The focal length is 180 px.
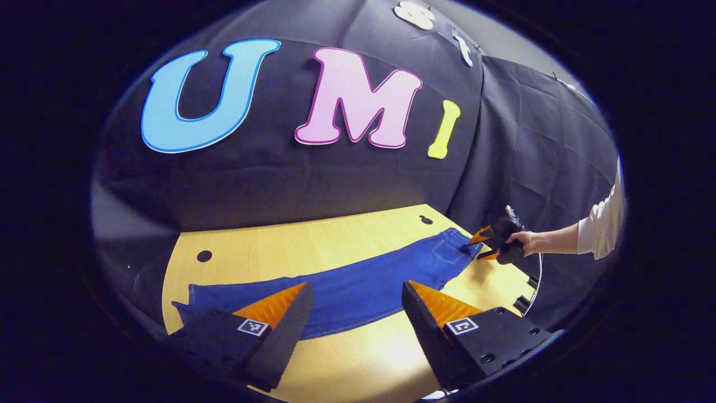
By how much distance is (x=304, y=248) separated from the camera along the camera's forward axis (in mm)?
507

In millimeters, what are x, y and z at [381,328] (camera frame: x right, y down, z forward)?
(55, 311, 306)

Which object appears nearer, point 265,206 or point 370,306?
point 370,306

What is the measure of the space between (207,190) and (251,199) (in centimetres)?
14.7

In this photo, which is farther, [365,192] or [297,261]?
[365,192]

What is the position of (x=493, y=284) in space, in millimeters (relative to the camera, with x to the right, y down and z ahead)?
(472, 311, 427)

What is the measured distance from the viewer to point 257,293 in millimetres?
322

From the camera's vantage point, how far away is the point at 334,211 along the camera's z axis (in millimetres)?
644

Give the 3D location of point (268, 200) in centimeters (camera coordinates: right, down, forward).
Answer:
(-26.7, -1.7, 49.7)

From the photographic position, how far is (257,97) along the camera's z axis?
29.9 cm

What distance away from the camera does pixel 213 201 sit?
0.41 metres

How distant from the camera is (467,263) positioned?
1.657 ft

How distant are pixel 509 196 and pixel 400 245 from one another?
2.554 ft

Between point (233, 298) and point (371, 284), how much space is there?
0.35m

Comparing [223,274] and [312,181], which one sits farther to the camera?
[312,181]

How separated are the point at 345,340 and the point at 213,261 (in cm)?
41.2

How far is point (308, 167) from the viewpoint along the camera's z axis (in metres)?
0.49

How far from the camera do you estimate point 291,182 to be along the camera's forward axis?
498mm

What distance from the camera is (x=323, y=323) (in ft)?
0.98

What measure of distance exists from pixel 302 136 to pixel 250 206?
0.29 metres

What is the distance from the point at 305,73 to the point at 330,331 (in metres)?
0.67
